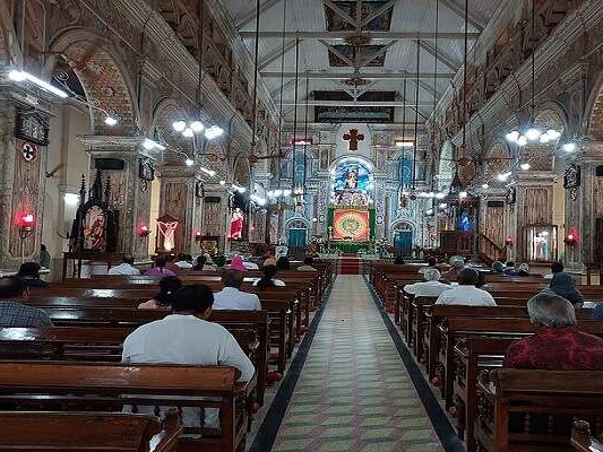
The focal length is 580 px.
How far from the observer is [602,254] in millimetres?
10605

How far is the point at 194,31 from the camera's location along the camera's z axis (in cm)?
1518

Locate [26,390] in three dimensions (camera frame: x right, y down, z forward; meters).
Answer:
(-1.27, 0.76, 2.77)

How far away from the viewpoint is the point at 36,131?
8431 mm

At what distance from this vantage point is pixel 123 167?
467 inches

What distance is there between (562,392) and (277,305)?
397 centimetres

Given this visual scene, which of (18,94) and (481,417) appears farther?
(18,94)

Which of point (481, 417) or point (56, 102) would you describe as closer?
point (481, 417)

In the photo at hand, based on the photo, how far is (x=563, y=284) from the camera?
635cm

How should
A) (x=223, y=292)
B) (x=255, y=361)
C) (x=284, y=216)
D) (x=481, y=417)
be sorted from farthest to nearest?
(x=284, y=216) → (x=223, y=292) → (x=255, y=361) → (x=481, y=417)

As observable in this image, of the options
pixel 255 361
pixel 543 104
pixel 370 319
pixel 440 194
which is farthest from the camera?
pixel 440 194

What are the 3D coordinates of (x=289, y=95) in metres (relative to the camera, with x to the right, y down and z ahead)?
(-0.67, -7.19, 32.16)

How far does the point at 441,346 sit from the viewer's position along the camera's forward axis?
215 inches

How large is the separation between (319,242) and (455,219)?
11.9 meters

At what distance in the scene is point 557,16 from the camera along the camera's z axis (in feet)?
40.9

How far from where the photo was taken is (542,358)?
2781 mm

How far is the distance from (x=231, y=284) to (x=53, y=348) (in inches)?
82.1

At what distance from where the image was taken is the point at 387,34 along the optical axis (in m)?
20.0

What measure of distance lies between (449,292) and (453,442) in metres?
2.13

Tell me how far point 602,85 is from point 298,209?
25065 millimetres

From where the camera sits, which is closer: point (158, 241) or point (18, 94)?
point (18, 94)

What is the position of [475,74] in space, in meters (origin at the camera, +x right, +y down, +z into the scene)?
(6.39, -5.58, 21.12)

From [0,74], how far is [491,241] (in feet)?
50.2
